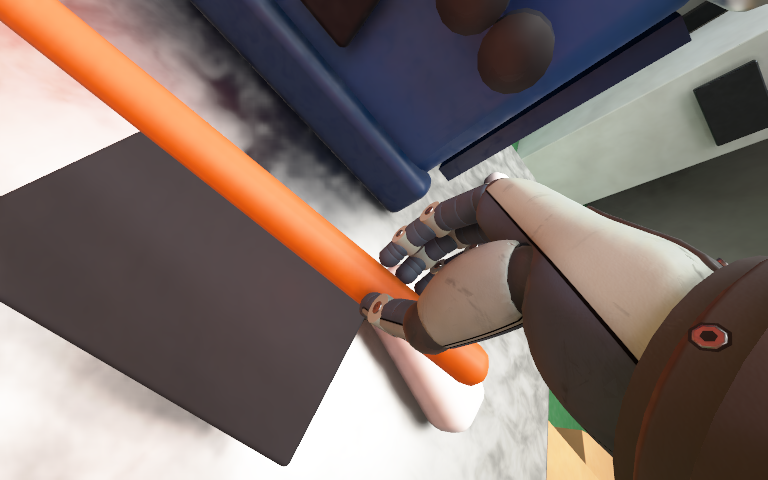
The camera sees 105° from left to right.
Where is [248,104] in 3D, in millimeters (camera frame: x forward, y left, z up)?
(444, 203, 203)

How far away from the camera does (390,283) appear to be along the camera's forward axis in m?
0.16

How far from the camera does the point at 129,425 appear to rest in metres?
0.26

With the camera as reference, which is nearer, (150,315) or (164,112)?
(164,112)

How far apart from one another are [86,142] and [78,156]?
0.02 m

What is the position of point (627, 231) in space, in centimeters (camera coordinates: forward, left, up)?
(6.4, -5.3, 0.2)

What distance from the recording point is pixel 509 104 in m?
0.38

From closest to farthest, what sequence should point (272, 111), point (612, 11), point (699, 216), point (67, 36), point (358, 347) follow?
point (67, 36) < point (612, 11) < point (358, 347) < point (272, 111) < point (699, 216)

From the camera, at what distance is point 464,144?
45.2 cm

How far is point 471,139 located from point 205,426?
0.48 m

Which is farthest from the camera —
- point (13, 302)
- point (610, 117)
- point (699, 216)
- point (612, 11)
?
point (699, 216)

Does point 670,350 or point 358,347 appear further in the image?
point 358,347

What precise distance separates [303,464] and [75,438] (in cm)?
20.9

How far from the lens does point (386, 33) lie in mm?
380

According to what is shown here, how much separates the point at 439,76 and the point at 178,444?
0.50 meters

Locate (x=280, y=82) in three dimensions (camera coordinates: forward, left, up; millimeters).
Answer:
(455, 159, 242)

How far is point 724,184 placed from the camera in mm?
3732

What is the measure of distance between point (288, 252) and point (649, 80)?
12.555 feet

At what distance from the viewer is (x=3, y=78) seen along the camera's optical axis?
0.28 meters

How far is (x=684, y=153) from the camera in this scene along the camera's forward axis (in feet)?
9.23

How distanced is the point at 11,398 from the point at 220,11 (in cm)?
48.4

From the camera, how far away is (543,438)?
0.66m

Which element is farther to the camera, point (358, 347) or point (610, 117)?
point (610, 117)
